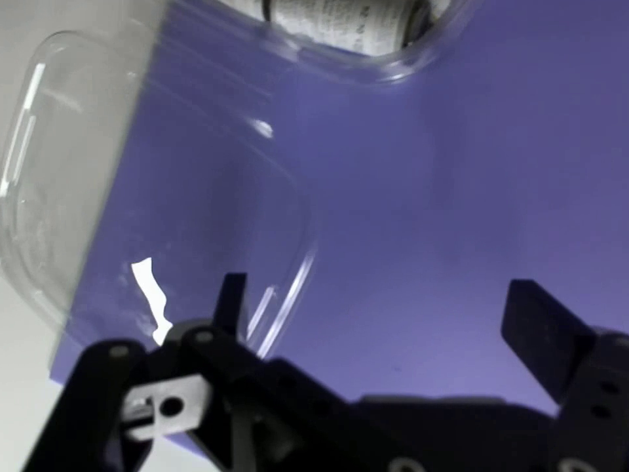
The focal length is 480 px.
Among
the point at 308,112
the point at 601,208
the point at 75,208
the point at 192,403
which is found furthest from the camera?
the point at 75,208

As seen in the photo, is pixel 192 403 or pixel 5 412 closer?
pixel 192 403

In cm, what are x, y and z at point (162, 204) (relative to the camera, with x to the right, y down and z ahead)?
(-8.0, -1.7, 24.9)

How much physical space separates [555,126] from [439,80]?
0.172 ft

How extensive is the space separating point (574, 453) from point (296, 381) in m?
0.047

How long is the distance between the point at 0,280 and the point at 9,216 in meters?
0.038

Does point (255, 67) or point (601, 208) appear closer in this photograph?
point (601, 208)

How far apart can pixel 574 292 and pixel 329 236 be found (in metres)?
0.103

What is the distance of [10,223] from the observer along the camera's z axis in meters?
0.273

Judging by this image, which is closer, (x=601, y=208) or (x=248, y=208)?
(x=601, y=208)

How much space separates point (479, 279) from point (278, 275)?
0.089 m

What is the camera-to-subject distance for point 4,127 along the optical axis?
11.08 inches

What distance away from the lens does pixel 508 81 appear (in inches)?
8.40

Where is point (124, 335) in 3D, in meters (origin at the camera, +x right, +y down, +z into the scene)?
(-0.099, 0.052, 0.245)

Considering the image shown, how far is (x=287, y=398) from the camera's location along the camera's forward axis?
0.285 ft

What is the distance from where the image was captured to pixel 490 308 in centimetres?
20.4

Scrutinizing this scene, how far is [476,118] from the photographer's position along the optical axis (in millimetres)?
215

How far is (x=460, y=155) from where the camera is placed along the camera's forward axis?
8.43 inches

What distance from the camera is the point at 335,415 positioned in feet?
0.272

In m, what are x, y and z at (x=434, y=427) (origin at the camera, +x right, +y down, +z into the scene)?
(0.022, 0.036, 0.091)

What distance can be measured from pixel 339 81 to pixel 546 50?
89 millimetres

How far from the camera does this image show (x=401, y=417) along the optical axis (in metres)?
0.093

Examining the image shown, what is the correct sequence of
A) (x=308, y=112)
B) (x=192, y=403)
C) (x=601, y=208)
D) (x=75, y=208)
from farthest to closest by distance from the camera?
(x=75, y=208) > (x=308, y=112) > (x=601, y=208) > (x=192, y=403)
